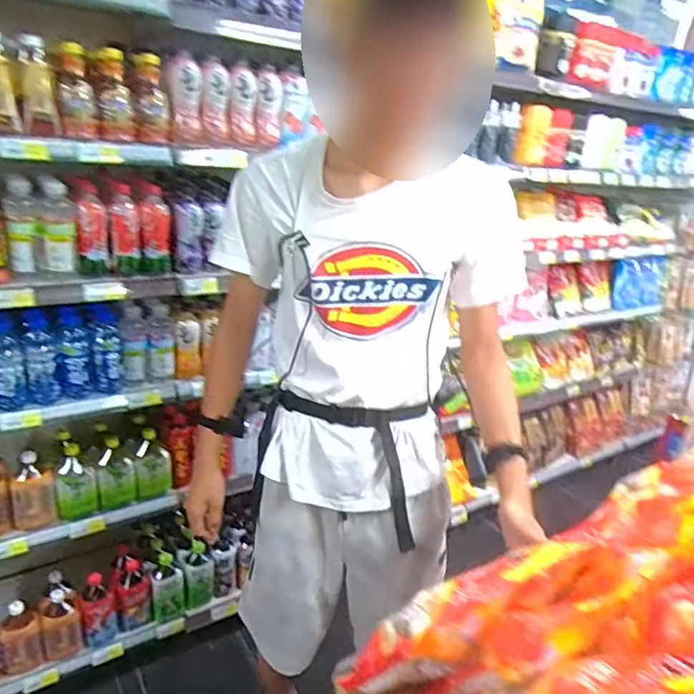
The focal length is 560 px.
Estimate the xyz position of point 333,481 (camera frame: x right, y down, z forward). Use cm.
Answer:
(-2.6, 25.1, 103.8)

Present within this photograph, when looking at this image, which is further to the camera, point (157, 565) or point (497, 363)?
point (157, 565)

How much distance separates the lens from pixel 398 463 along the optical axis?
102.5 cm

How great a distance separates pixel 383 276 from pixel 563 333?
2.046 metres

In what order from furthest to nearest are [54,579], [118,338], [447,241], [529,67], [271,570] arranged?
[529,67] > [54,579] > [118,338] > [271,570] > [447,241]

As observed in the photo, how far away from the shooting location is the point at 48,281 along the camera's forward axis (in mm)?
1288

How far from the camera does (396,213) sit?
0.933 meters

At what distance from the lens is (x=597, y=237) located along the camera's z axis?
2.493m

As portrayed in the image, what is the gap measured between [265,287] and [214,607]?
123.9 cm

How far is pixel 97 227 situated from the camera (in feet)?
4.247

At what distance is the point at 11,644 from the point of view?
58.84 inches

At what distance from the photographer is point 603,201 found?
95.83 inches

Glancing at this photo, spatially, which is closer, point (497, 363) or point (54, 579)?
point (497, 363)

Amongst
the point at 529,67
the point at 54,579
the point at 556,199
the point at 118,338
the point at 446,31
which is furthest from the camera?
the point at 556,199

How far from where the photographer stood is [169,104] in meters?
1.288

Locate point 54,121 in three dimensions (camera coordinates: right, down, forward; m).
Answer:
(-0.626, -0.482, 1.194)

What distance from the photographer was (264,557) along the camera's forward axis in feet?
3.788

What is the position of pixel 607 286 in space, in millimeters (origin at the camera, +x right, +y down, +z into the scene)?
(1249, -290, 2678)

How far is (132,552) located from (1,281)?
0.926m

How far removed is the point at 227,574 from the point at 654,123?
2489 millimetres

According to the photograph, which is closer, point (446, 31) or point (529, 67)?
point (446, 31)

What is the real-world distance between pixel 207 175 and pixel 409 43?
970mm

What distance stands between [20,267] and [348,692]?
3.870ft
